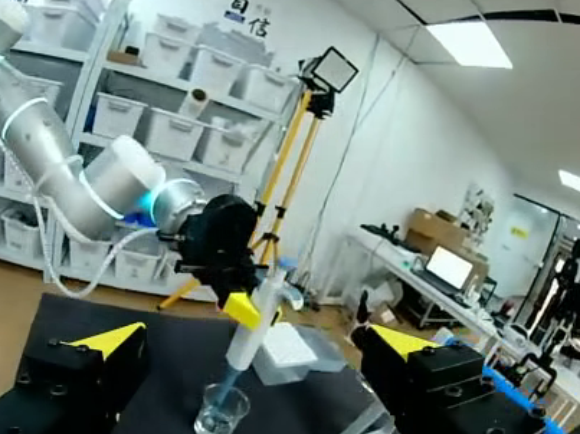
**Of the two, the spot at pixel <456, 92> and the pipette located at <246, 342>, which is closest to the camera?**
the pipette located at <246, 342>

